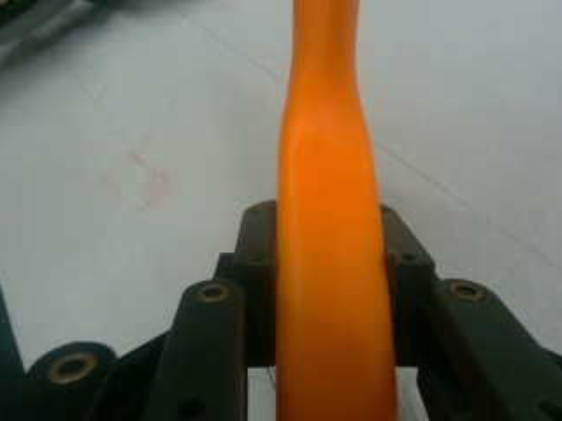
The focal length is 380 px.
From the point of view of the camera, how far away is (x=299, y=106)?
0.319 ft

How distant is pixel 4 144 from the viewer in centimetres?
28.1

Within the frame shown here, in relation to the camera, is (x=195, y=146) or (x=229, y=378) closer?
(x=229, y=378)

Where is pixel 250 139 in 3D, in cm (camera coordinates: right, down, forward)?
(-1.6, -3.8, 20.5)

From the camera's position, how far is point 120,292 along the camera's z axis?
191 millimetres

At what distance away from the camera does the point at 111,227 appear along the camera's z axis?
0.693 ft

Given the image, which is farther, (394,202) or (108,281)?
(108,281)

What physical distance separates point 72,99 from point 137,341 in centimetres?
19.4

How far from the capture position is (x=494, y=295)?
70 mm

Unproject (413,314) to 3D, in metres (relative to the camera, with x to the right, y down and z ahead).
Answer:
(0.027, 0.021, 0.078)

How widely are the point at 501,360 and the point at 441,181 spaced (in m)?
0.119

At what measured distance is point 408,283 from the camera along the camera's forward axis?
77 millimetres

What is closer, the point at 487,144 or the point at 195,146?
the point at 487,144

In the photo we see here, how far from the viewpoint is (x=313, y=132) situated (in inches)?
3.68

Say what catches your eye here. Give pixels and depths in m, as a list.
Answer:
- brush [329, 246]: 0.081 m

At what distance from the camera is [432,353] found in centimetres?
7.2

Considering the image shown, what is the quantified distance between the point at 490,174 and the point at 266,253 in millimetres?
119

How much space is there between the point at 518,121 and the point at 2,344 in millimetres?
365
